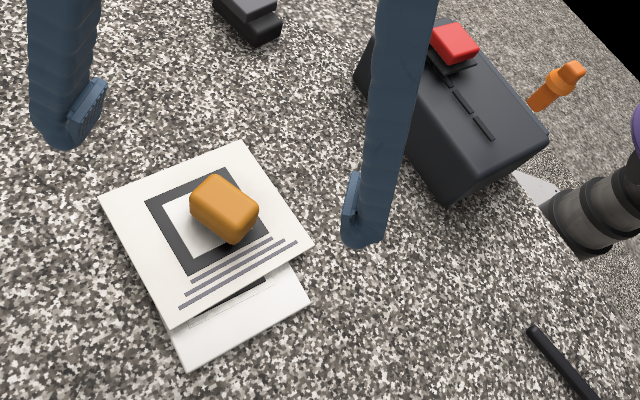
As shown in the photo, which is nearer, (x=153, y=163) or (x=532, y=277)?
(x=153, y=163)

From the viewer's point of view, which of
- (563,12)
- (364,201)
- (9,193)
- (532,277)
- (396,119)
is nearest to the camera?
(396,119)

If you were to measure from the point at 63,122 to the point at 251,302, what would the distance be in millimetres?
221

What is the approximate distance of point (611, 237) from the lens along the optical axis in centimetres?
85.4

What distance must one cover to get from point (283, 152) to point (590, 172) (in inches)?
66.42

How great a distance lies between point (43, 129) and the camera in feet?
0.889

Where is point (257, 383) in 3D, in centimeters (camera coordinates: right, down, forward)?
(-5.6, 16.4, 37.2)

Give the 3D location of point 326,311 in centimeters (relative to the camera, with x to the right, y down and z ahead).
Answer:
(0.7, 11.2, 41.8)

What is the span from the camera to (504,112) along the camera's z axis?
50.3 cm

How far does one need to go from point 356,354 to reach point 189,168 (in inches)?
10.06

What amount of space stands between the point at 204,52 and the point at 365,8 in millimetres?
274

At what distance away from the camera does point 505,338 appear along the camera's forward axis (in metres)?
0.458

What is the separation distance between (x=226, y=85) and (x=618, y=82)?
2.278 m

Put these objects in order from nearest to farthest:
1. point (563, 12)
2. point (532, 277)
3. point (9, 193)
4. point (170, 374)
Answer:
point (170, 374), point (9, 193), point (532, 277), point (563, 12)

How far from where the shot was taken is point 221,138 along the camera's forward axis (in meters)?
0.474

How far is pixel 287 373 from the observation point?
382 millimetres

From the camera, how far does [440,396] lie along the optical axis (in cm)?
41.1

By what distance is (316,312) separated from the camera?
415 mm

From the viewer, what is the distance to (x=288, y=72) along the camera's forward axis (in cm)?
54.6

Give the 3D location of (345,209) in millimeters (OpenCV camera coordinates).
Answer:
(17, 6, 281)

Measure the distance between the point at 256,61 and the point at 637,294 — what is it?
1.632 metres

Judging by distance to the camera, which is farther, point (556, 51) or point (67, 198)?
point (556, 51)
